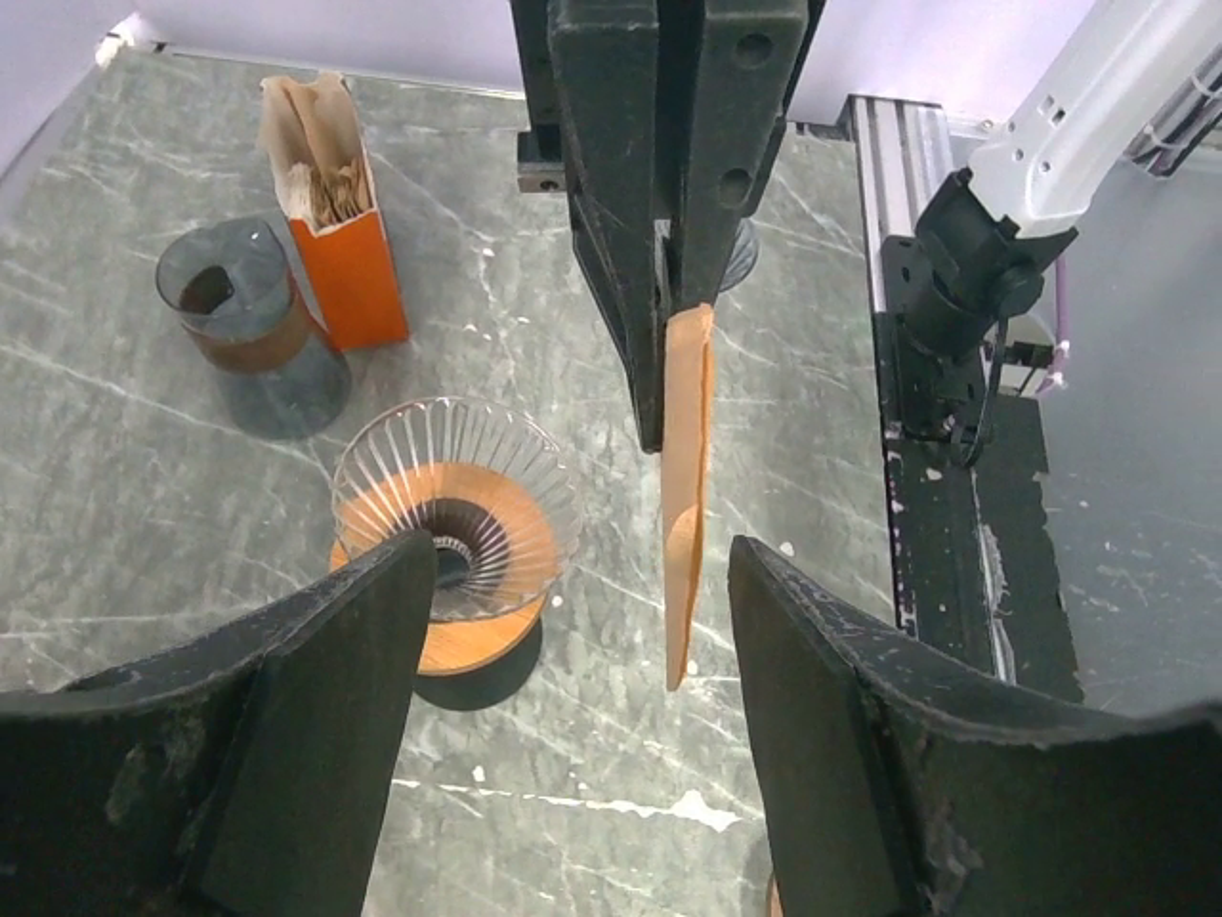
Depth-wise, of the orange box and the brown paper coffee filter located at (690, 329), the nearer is the brown paper coffee filter.
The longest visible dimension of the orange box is 0.178 m.
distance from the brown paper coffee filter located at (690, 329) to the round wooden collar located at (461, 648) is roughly 0.189 m
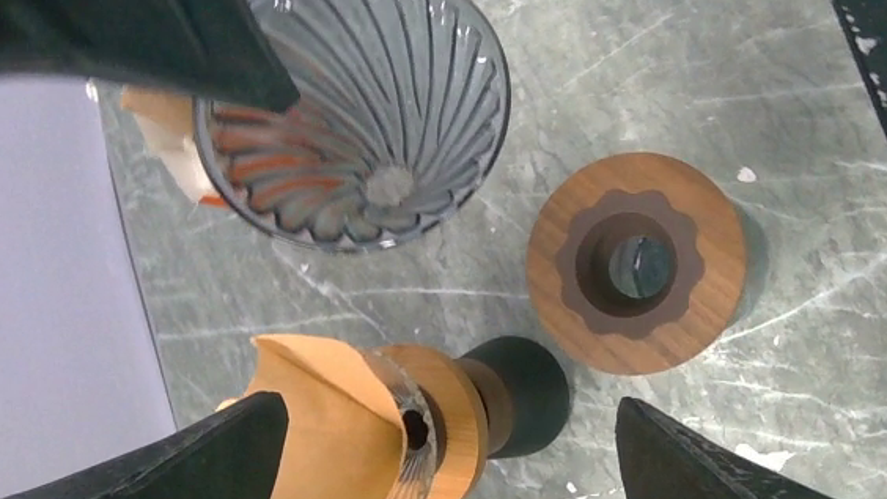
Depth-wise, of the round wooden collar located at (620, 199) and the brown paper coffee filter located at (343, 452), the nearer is the round wooden collar.
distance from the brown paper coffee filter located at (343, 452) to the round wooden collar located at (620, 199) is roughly 0.186 m
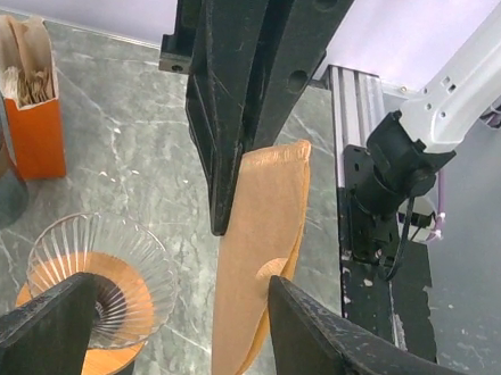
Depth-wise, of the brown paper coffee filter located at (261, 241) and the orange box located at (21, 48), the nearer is the brown paper coffee filter.
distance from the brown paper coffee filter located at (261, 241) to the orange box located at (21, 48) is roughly 0.422 m
